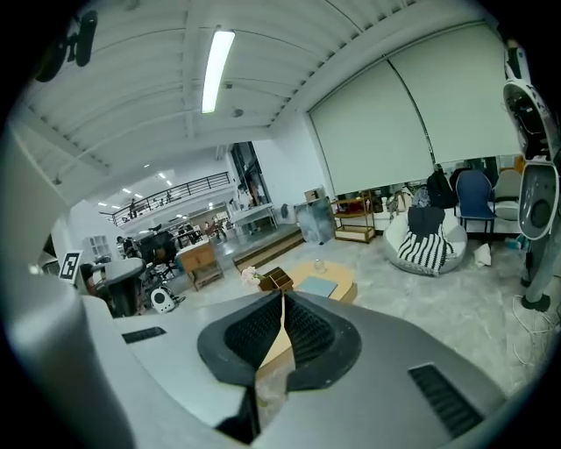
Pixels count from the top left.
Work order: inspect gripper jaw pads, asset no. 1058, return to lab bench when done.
**Question:** Which one's nearer, point (201, 271) or the table at (337, 281)? Answer in a sentence.
**Answer:** Between point (201, 271) and the table at (337, 281), the one closer to the camera is the table at (337, 281).

**Question:** For this image, is the camera closer to point (371, 253) or not, when compared with point (309, 134)? Answer yes or no.
**Answer:** yes

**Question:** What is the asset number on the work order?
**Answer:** 1058

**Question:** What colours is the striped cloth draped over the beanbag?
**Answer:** Black and white

**Question:** Estimate how far from the lens point (222, 262) is. Measure in cm. Answer in a sentence.
**Answer:** Point (222, 262) is at a depth of 269 centimeters.

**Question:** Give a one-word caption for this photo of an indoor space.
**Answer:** Workspace

**Question:** which is deeper point (323, 224) or point (249, 226)
Answer in a sentence.
**Answer:** Looking at point (323, 224) and point (249, 226), the one further back is point (249, 226).

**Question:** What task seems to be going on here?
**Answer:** A gripper seems to be positioned near a low wooden table with a few items on it, but no clear task is visible yet.

